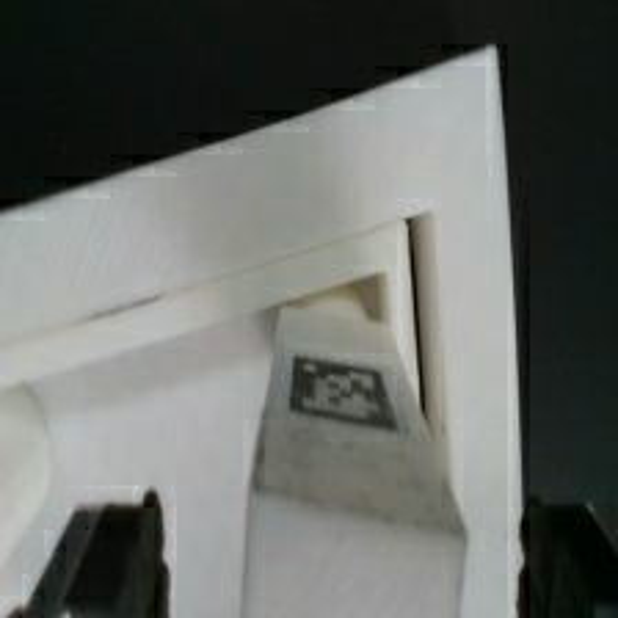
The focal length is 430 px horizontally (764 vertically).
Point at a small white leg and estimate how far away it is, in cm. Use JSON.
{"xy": [346, 415], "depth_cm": 8.4}
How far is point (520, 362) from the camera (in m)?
0.152
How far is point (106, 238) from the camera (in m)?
0.121
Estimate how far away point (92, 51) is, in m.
0.140
